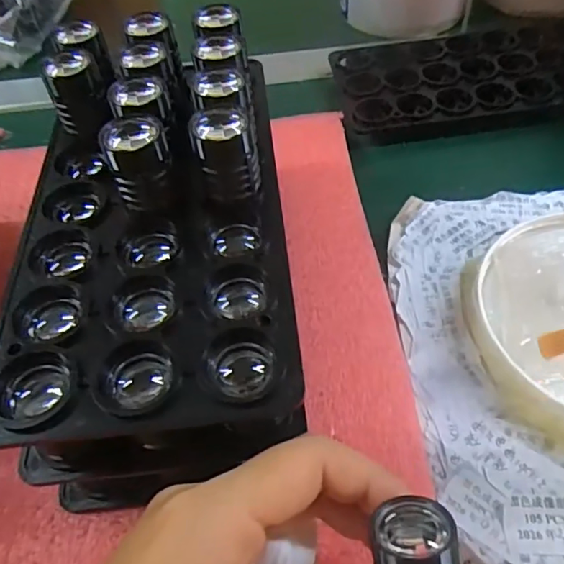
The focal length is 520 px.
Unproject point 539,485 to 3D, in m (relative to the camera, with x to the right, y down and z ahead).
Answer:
(0.101, 0.080, 0.206)

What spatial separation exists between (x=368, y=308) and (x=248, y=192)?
0.294 feet

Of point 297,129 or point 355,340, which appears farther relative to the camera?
point 297,129

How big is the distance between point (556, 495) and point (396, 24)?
364 millimetres

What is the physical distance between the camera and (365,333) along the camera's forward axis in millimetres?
247

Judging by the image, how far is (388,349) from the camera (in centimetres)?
24.1

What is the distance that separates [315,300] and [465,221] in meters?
0.10

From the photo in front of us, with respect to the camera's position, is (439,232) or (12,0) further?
(12,0)

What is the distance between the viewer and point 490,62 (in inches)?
14.60

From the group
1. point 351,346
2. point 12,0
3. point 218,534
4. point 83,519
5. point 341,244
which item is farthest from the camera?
point 12,0

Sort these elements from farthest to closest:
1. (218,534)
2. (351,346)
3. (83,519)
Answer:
(351,346)
(83,519)
(218,534)

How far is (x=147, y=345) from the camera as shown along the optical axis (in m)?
0.17

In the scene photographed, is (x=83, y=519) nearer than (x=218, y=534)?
No

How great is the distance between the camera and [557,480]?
0.678ft

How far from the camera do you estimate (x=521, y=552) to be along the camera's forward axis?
0.19 m

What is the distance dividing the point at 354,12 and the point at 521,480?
38.7cm

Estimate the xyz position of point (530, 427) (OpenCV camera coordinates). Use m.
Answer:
(0.104, 0.061, 0.220)

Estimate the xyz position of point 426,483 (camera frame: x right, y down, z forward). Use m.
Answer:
(0.056, 0.078, 0.203)

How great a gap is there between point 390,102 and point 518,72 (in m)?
0.10

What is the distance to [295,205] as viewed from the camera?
0.30 meters

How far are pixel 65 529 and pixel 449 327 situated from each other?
0.19 meters

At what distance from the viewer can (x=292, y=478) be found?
0.486 ft

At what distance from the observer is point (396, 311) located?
0.26 meters
